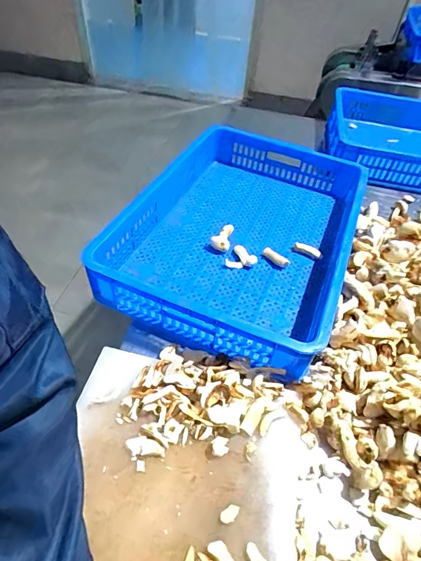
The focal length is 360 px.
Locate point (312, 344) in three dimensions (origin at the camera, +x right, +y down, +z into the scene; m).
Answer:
(0.143, 0.090, 0.502)

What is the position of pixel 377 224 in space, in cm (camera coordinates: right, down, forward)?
(36.2, -12.1, 77.7)

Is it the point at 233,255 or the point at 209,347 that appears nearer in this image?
the point at 209,347

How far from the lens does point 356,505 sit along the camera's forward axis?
18.26 inches

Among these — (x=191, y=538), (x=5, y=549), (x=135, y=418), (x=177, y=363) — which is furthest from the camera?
(x=177, y=363)

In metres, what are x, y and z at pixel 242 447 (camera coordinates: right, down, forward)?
(0.043, 0.224, 0.479)

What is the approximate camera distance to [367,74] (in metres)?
1.273

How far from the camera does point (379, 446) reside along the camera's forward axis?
0.481 meters

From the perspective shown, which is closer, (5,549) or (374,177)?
(5,549)

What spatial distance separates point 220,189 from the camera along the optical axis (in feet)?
2.985

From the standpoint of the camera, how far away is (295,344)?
0.504 meters

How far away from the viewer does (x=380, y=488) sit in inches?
18.14

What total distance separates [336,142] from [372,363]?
2.108 ft

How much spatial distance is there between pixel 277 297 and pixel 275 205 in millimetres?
284

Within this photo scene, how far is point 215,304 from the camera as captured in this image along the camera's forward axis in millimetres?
663

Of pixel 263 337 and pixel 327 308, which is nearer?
pixel 263 337

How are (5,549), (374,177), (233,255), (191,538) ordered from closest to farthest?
1. (5,549)
2. (191,538)
3. (233,255)
4. (374,177)

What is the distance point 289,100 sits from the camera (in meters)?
2.021

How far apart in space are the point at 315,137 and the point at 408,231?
531mm

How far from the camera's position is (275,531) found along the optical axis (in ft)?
1.397

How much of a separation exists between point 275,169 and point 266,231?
8.38 inches

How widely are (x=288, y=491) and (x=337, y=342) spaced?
9.32 inches

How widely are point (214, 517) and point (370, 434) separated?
243 millimetres
